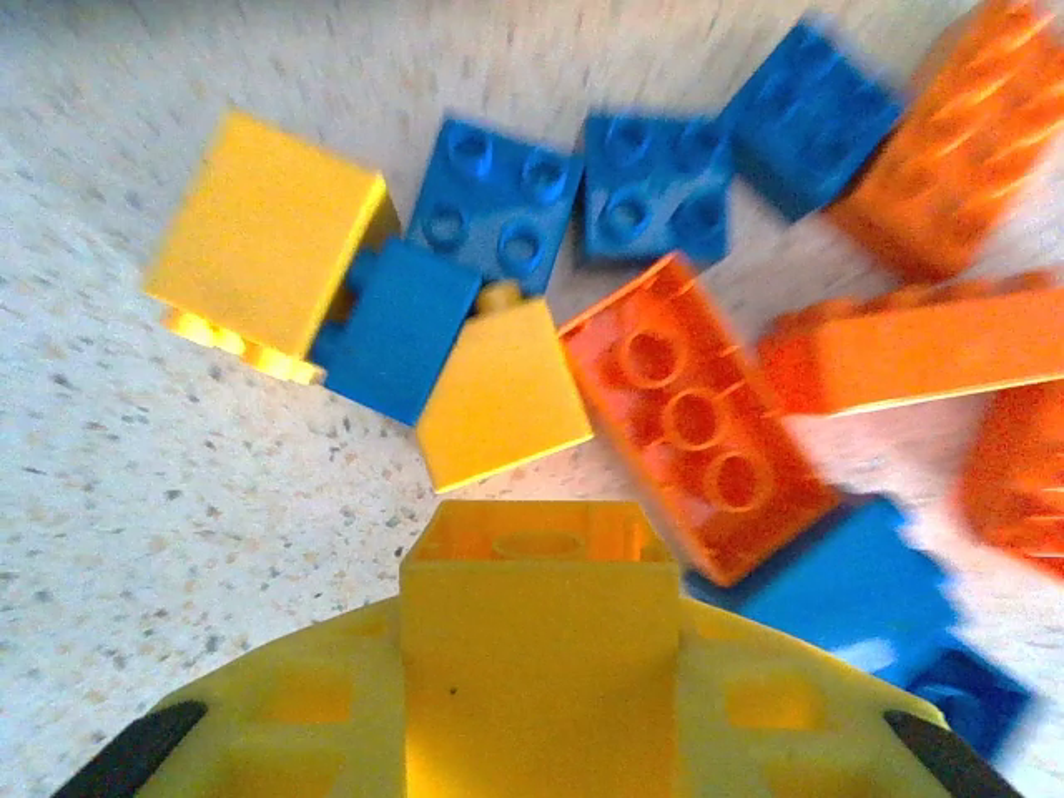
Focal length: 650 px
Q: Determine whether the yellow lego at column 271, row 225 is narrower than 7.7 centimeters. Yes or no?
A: Yes
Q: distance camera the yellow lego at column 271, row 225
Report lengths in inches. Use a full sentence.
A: The yellow lego at column 271, row 225 has a depth from the camera of 4.7 inches.
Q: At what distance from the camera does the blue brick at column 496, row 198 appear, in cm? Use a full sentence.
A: The blue brick at column 496, row 198 appears at a camera distance of 13.4 centimeters.
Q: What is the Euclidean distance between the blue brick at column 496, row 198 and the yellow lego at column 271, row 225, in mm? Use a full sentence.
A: The straight-line distance between the blue brick at column 496, row 198 and the yellow lego at column 271, row 225 is 44 millimeters.
